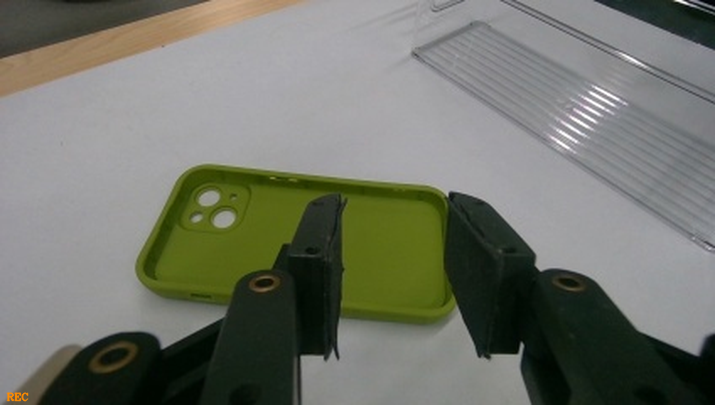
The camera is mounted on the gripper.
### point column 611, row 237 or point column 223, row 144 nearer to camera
Point column 611, row 237.

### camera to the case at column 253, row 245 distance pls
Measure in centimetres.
19.1 cm.

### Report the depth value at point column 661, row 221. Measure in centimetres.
21.3 cm.

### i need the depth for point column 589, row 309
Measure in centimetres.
6.2 cm.

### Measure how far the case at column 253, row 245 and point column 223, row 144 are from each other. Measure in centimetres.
8.3 cm.

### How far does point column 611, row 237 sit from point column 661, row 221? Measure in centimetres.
3.7 cm.

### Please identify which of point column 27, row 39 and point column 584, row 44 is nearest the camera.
Point column 584, row 44.

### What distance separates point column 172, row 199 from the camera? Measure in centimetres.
19.4 cm.

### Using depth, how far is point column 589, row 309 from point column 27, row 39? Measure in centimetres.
191.7 cm.

